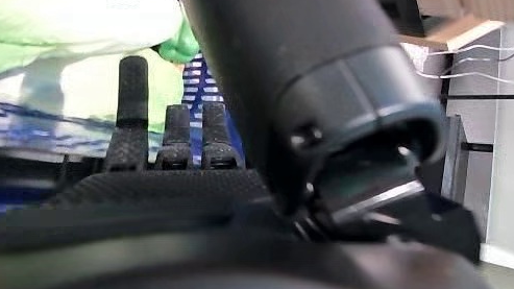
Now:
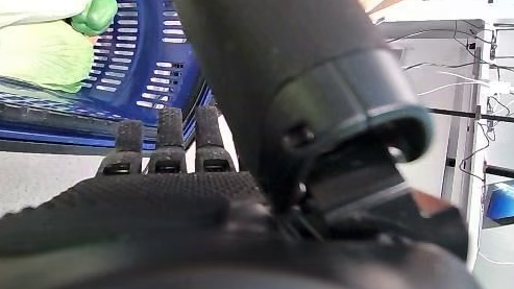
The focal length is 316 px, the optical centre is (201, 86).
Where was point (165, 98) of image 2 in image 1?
hidden
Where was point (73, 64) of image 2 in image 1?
[161, 97]
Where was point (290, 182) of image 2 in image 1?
on the gripper
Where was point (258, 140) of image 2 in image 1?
on the gripper
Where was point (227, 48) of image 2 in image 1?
on the gripper
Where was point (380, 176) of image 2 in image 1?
on the gripper
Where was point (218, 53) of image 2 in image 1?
on the gripper
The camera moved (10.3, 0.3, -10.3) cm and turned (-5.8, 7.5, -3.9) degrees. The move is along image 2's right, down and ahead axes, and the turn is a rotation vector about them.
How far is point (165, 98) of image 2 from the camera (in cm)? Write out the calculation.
Match in image 1: hidden, so can't triangulate
Estimated depth ~ 48.8 cm
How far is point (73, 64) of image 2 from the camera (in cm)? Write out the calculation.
Match in image 1: (161, 97)
Lens distortion: small
Corrected for the turn = (161, 97) rotated by (5.8, -7.5, 3.9) degrees = (118, 61)
Parallax in x = 118 - 73 = 45 px
Pixels from centre = 118 - 201 = -83 px
Depth = (focal length * move right - pixels from centre * move ahead) / parallax = (316 * 10.3 - (-83) * (-10.3)) / 45 = (3254.8 - 854.9) / 45 = 2399.9 / 45 = 53.3 cm
